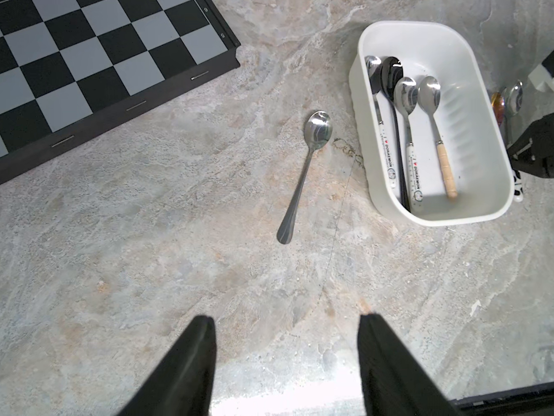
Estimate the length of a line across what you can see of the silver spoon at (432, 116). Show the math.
Physical size ≈ 14.7 cm
Endpoints: (426, 76), (444, 184)
Apparent size = √((444 - 426)² + (184 - 76)²) = 109 px
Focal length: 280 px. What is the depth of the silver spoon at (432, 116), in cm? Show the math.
Depth = focal length × physical size / apparent size = 280 × 14.7 / 109 = 37.8 cm
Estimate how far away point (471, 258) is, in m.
0.359
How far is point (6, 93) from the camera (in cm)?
28.4
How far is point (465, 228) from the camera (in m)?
0.370
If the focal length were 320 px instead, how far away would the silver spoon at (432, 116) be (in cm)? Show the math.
Depth = focal length × physical size / apparent size = 320 × 14.7 / 109 = 43.2 cm
